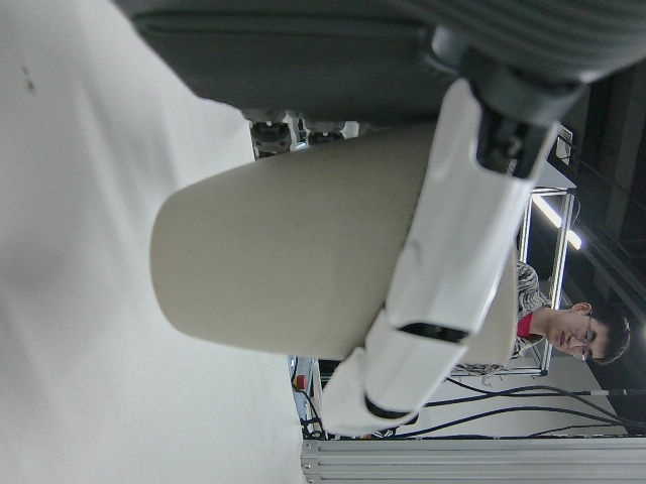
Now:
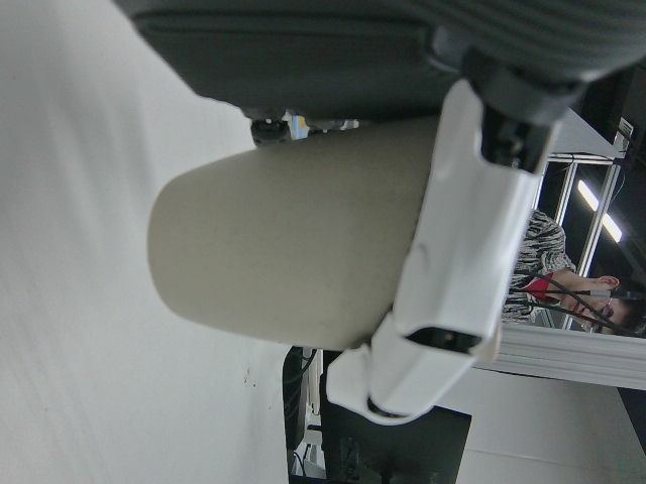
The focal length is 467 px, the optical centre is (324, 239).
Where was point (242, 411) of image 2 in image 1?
out of view
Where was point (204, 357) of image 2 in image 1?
out of view
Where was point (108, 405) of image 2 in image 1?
out of view
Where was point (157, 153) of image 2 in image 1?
[213, 420]
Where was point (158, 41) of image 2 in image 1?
on the gripper
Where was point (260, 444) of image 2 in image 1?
out of view
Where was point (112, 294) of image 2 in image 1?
out of view
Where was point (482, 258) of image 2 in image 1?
moved
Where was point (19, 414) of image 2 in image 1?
out of view
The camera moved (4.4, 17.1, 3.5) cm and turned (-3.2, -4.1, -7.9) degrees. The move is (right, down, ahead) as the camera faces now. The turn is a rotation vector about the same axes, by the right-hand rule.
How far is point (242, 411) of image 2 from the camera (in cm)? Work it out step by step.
Same point in image 1: out of view, so can't triangulate
Depth ≈ 57.9 cm
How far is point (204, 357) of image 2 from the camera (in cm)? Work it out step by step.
Same point in image 1: out of view, so can't triangulate
Depth ≈ 45.1 cm
